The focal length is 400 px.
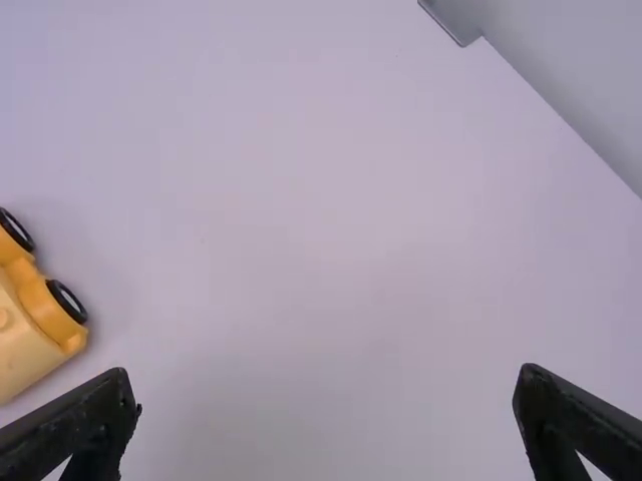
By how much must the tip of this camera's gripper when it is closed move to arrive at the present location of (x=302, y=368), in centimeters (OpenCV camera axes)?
(-1.2, 3.7, 13.4)

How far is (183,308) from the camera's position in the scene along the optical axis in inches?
8.78

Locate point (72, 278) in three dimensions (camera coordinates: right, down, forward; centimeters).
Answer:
(-13.7, 1.8, 21.4)

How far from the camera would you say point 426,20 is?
34.3 centimetres

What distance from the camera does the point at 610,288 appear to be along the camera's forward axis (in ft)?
0.989

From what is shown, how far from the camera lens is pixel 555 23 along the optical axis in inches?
13.06

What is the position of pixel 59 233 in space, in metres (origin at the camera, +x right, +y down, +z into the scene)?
(-0.148, -0.006, 0.219)

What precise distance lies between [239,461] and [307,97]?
0.784ft

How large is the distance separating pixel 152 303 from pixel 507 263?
9.42 inches

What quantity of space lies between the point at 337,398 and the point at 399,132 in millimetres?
194

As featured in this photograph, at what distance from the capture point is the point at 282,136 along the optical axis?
0.892 feet

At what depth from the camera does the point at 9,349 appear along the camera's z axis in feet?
0.550

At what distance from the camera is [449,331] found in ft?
0.847

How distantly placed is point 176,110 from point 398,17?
209mm

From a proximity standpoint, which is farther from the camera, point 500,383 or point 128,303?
point 500,383

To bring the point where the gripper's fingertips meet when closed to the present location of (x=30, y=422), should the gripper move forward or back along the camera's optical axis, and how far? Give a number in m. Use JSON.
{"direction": "back", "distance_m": 0.028}

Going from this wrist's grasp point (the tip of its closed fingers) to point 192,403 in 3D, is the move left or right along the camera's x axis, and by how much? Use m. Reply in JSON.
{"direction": "left", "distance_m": 0.070}

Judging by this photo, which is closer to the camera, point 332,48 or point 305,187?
point 305,187

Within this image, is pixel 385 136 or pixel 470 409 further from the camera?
pixel 385 136

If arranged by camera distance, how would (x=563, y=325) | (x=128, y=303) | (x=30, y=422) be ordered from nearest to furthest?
(x=30, y=422), (x=128, y=303), (x=563, y=325)

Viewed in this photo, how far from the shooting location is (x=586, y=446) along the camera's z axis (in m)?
0.070

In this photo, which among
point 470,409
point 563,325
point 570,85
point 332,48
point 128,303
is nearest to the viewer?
point 128,303

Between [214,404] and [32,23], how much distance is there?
267mm

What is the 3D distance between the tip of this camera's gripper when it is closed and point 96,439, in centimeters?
5.0

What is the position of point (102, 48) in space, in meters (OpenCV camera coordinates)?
(-0.146, -0.131, 0.260)

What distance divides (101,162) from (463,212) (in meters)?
0.245

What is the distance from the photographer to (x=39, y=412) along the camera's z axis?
7.1cm
